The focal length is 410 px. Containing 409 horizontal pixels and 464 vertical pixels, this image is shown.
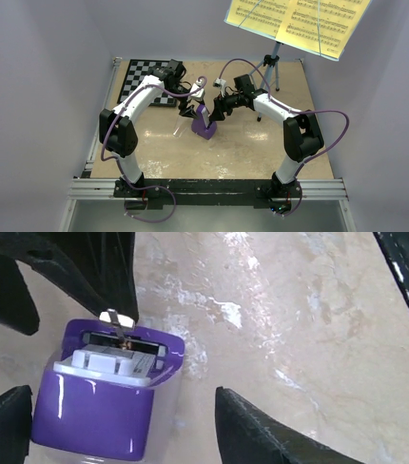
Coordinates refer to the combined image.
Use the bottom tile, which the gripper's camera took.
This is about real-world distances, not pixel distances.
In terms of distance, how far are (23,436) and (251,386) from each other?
0.227m

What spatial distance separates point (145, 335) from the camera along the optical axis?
0.260 meters

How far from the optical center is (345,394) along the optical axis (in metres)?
0.349

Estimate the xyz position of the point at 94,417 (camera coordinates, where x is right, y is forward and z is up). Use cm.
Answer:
(-3.6, 12.9, -2.3)

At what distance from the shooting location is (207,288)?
34.7 centimetres

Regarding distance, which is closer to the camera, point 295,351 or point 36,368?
point 36,368

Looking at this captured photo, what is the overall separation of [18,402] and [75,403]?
0.020m

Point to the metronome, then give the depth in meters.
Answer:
(102, 411), 0.129 meters

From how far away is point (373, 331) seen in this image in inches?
14.14

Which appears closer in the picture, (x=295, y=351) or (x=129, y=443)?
(x=129, y=443)

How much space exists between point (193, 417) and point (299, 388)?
0.291ft

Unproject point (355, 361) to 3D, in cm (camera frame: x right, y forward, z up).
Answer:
(12.1, 35.3, -1.1)

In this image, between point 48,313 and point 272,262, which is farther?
point 272,262

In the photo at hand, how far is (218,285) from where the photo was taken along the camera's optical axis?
0.349 m

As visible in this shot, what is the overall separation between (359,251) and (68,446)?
1.045ft

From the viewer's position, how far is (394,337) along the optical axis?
14.19 inches

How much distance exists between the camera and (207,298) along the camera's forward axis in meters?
0.346

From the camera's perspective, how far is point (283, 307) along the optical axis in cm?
35.3
